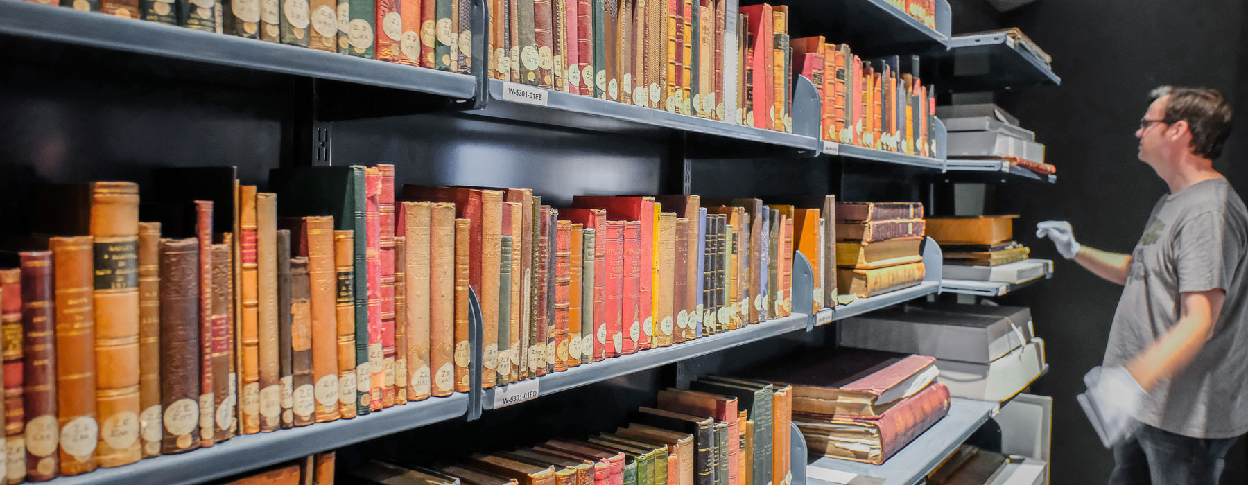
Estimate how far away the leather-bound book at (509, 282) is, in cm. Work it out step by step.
Endpoints: (509, 201), (507, 384)
Real size ≈ 26.9 cm
Size in the image = √((509 − 507)² + (384 − 201)²) = 183 px
Focal length ≈ 750 px
Depth = focal length × real size / size in the image = 750 × 26.9 / 183 = 110.2 cm
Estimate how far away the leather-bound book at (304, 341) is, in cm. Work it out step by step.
Endpoints: (300, 256), (304, 425)
Real size ≈ 19.7 cm
Size in the image = √((304 − 300)² + (425 − 256)²) = 169 px
Depth = focal length × real size / size in the image = 750 × 19.7 / 169 = 87.4 cm
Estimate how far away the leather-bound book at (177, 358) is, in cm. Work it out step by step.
Endpoints: (180, 238), (178, 452)
Real size ≈ 21.8 cm
Size in the image = √((180 − 178)² + (452 − 238)²) = 214 px
Depth = focal length × real size / size in the image = 750 × 21.8 / 214 = 76.4 cm
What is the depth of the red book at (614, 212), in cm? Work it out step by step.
Endpoints: (643, 195), (643, 347)
Real size ≈ 27.1 cm
Size in the image = 347 − 195 = 152 px
Depth = focal length × real size / size in the image = 750 × 27.1 / 152 = 133.7 cm
